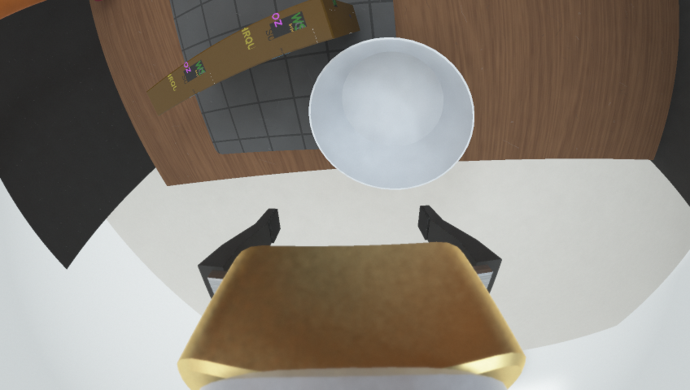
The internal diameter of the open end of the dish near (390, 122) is 12.3 cm.
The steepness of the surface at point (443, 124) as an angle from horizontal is 68 degrees.
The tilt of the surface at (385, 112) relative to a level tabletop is 0 degrees.
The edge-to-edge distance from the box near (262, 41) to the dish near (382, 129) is 0.8 cm.
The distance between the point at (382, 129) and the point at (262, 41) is 14.8 cm.
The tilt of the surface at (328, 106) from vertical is 18 degrees.
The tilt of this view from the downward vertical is 41 degrees.
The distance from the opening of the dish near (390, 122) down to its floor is 5.0 cm.
